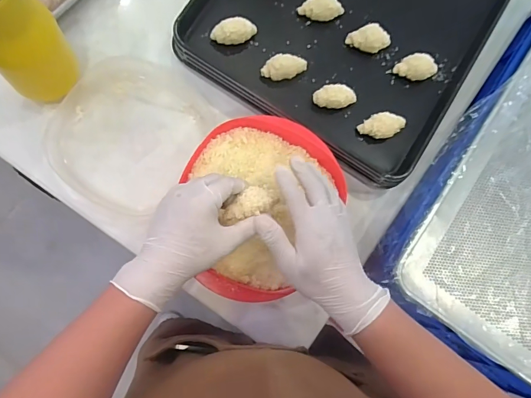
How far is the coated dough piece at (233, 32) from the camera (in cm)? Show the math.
Endpoints: (210, 37), (256, 26)
Actual size ≈ 7.0 cm
Size in pixels = √((256 − 210)² + (37 − 26)²) = 47 px
Focal length ≈ 390 px
Distance = focal length × actual size / size in pixels = 390 × 7.0 / 47 = 58.1 cm
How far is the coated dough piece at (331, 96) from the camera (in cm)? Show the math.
Endpoints: (312, 96), (356, 96)
Actual size ≈ 6.5 cm
Size in pixels = 356 − 312 = 44 px
Distance = focal length × actual size / size in pixels = 390 × 6.5 / 44 = 57.6 cm
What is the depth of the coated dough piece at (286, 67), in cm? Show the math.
Endpoints: (260, 68), (307, 68)
Actual size ≈ 6.8 cm
Size in pixels = 307 − 260 = 47 px
Distance = focal length × actual size / size in pixels = 390 × 6.8 / 47 = 56.4 cm
